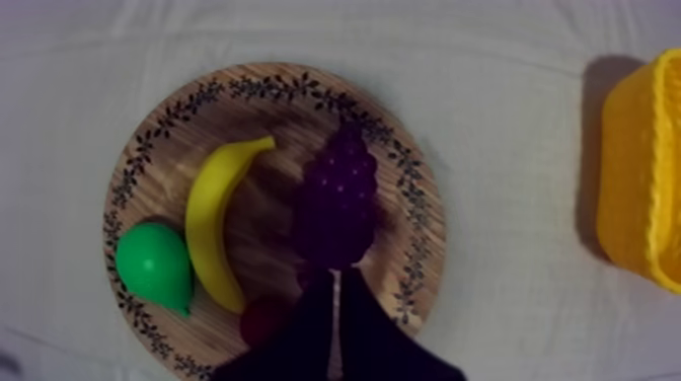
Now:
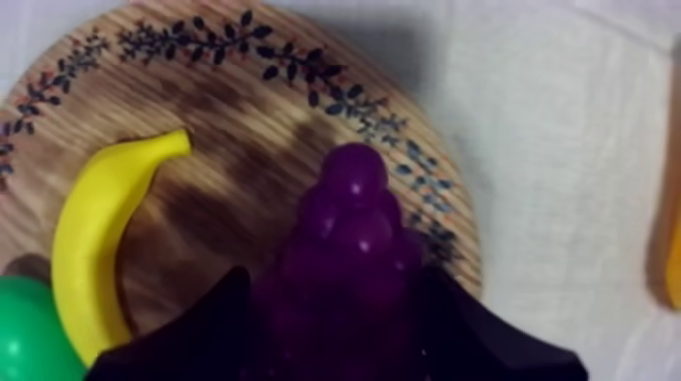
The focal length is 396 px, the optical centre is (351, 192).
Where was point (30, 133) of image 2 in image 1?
[167, 137]
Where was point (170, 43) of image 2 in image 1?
[262, 88]
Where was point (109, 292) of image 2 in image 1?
[220, 229]
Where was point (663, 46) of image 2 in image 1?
[574, 71]
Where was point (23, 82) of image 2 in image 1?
[163, 106]
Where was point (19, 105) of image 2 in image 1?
[159, 120]
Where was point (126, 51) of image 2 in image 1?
[235, 92]
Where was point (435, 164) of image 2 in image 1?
[409, 152]
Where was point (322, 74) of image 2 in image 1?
[346, 106]
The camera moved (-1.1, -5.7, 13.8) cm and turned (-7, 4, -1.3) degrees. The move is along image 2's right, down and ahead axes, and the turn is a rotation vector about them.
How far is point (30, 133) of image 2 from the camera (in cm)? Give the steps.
In image 1: (167, 137)
Lens distortion: too large to triangulate
Depth by eye: about 15.4 cm
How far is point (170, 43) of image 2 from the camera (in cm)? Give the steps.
In image 1: (262, 88)
Lens distortion: too large to triangulate
Depth by eye: about 15.5 cm
